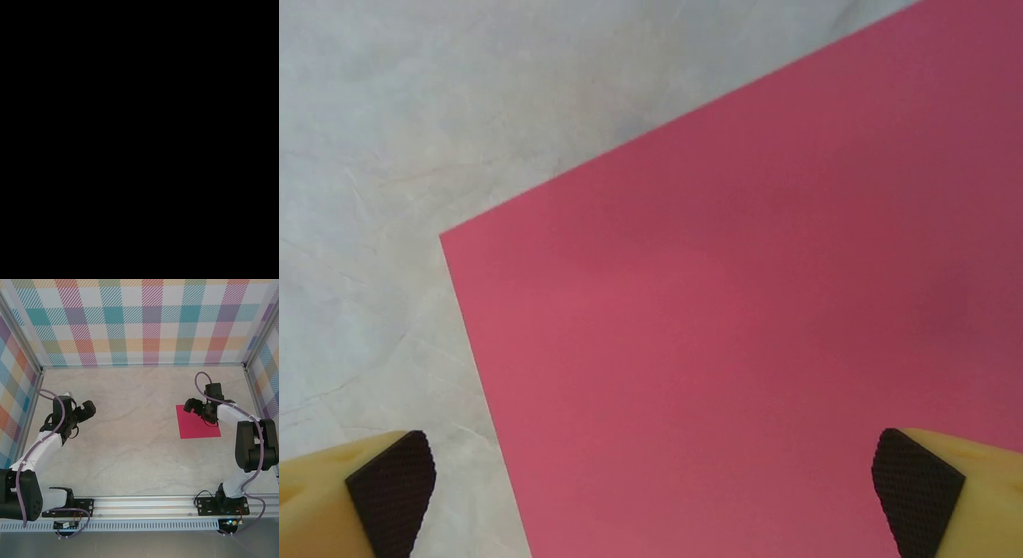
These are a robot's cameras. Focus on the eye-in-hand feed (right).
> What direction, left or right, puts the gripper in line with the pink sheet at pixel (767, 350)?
right
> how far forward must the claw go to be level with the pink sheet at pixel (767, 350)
39 millimeters
